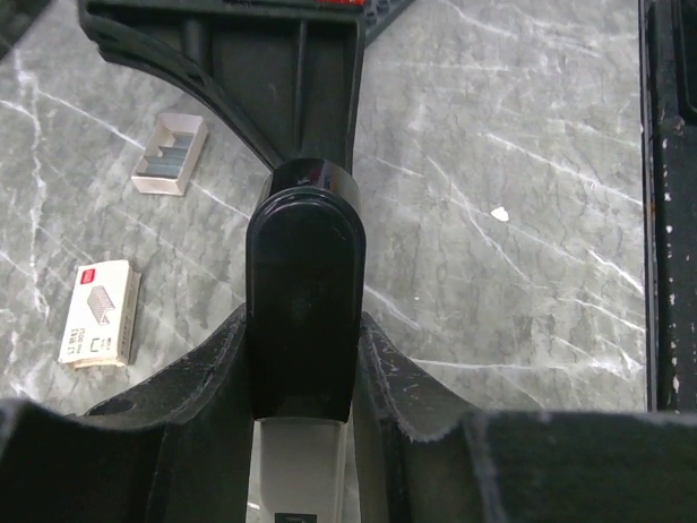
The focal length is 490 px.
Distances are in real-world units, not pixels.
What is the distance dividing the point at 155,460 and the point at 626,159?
30.5 cm

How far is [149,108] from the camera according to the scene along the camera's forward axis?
1.101 feet

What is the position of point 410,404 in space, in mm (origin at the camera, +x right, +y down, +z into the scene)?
(10, 23, 78)

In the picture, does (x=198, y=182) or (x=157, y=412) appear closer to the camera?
(x=157, y=412)

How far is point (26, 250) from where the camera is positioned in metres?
0.28

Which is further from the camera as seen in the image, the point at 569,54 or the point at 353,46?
the point at 569,54

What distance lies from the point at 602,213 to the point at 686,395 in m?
0.10

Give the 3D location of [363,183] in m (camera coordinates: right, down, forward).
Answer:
(0.009, -0.046, 0.288)

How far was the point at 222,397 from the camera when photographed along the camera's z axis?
0.08 metres

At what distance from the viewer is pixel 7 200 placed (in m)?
0.30

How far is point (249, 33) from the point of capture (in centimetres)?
18.4

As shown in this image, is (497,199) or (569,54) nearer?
(497,199)

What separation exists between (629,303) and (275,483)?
0.19 metres

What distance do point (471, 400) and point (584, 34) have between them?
0.876ft

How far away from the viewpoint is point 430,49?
1.121 ft

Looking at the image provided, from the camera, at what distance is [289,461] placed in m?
0.13

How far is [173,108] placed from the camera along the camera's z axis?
1.095ft

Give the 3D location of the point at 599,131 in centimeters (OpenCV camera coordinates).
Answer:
(14.8, -7.7, 29.4)

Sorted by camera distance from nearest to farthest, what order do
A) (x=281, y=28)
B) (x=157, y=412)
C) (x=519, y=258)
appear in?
(x=157, y=412), (x=281, y=28), (x=519, y=258)

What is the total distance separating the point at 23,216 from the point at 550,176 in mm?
319

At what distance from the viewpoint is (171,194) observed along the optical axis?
0.29 meters

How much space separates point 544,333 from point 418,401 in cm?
17.7

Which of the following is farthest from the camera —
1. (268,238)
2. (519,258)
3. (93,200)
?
(93,200)
